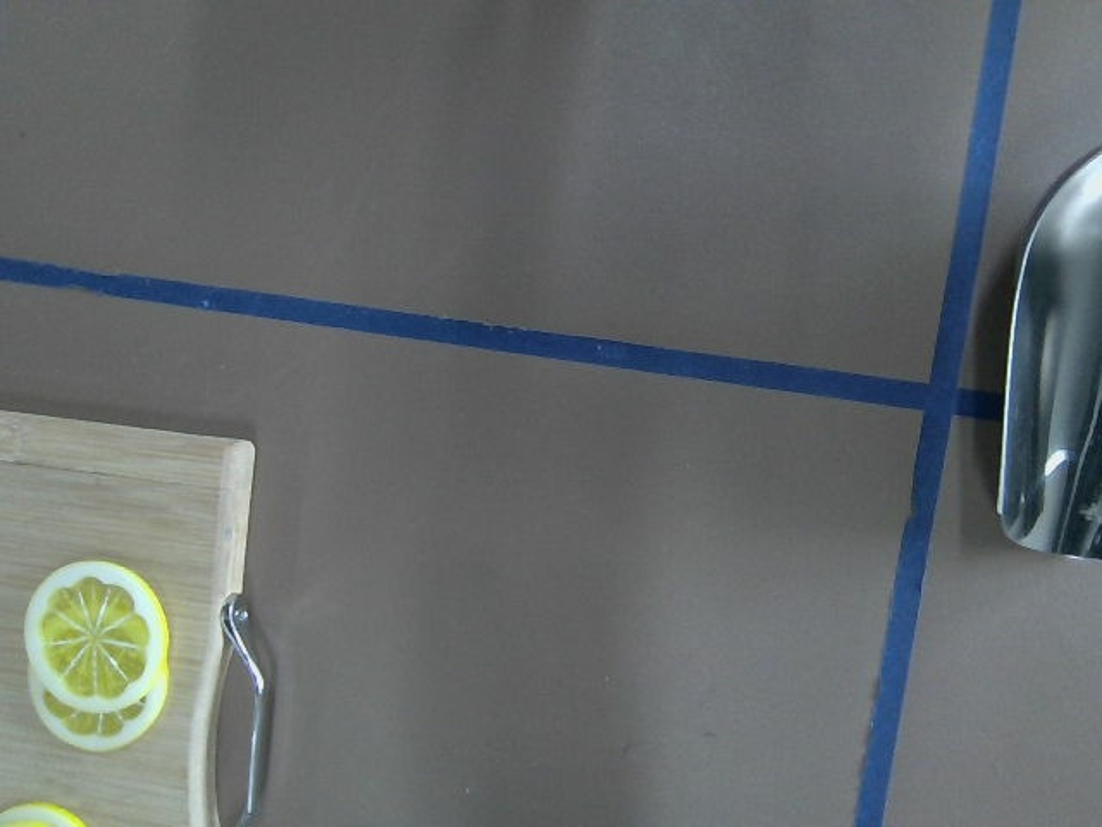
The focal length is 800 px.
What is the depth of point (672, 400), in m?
0.297
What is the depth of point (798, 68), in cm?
28.9
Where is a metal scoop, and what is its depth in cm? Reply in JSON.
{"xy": [1052, 379], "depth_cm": 26.7}
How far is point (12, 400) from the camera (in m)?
0.331
